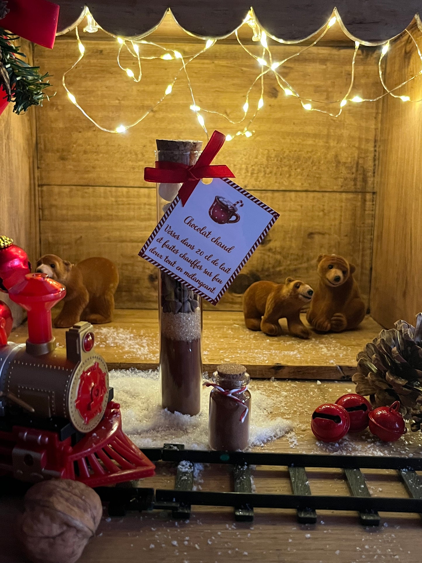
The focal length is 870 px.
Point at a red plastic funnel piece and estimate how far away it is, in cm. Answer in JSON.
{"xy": [38, 304], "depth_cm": 42.2}
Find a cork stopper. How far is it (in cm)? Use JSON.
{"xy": [178, 151], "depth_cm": 48.8}
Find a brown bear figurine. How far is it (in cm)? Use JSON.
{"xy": [83, 288], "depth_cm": 66.0}
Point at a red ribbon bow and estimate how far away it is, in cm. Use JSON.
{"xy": [192, 170], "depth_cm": 48.3}
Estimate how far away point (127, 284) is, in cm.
73.3
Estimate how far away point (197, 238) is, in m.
0.487
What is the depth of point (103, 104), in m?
0.693
